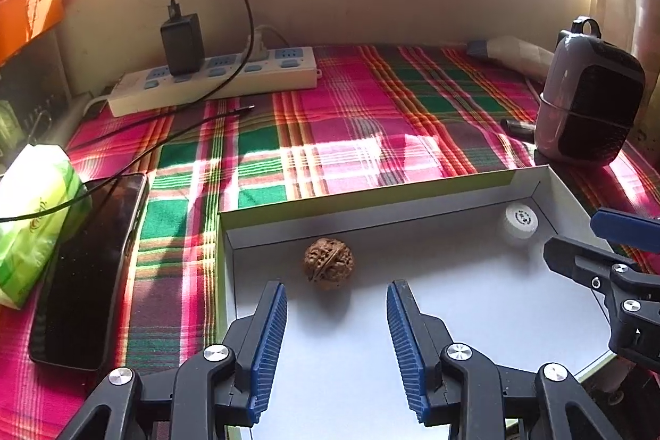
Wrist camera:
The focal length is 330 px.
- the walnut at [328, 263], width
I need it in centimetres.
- Approximately 2.7 cm.
